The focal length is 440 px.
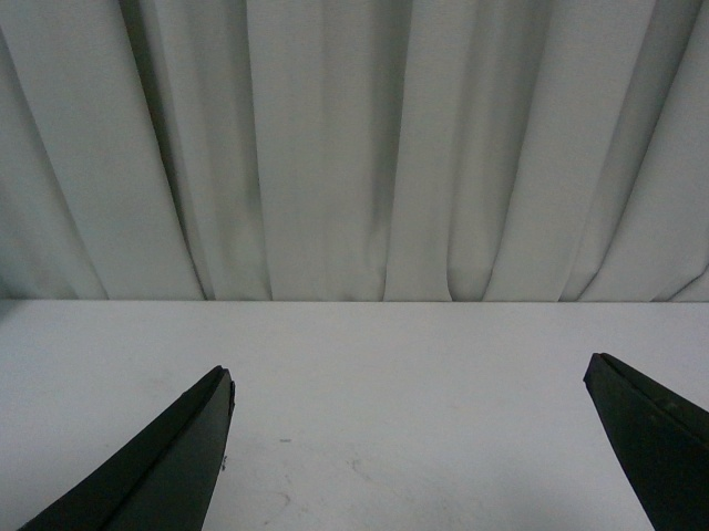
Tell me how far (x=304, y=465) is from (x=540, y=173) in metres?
0.368

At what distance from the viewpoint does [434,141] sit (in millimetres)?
445

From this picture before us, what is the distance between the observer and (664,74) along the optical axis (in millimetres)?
423

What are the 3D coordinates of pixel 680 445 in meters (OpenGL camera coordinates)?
(0.055, -0.030, -0.074)

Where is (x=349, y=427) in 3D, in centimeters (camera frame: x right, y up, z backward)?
(-0.5, -14.6, -40.9)

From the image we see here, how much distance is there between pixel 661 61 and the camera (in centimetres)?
41.6

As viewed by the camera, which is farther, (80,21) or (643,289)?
(643,289)

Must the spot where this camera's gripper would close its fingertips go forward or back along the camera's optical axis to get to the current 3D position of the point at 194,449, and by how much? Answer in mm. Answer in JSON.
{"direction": "back", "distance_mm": 19}

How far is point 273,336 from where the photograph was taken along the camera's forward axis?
1.722ft

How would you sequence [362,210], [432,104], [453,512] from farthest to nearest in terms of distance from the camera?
[362,210], [432,104], [453,512]

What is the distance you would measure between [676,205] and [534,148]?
0.613 feet

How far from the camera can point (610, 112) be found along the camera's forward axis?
16.58 inches

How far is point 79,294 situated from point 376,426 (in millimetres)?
436

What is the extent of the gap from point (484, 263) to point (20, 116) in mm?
535

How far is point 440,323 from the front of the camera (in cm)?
54.8

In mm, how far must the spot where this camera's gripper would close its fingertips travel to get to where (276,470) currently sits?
315

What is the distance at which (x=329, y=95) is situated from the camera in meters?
0.422

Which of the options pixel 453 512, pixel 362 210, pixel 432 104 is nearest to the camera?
pixel 453 512

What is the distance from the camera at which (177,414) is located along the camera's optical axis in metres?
0.081

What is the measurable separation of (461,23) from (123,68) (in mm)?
308

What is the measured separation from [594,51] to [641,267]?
0.282m

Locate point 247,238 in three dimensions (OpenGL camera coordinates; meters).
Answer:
(-0.129, 0.039, -0.529)

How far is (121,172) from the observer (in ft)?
1.521

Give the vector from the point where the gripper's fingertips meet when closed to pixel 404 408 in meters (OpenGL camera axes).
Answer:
(0.041, -0.112, -0.329)

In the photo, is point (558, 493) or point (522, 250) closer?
point (558, 493)

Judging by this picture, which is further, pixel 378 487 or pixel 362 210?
pixel 362 210

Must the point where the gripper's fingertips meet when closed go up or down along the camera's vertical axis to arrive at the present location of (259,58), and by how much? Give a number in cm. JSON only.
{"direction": "up", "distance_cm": 21.4}
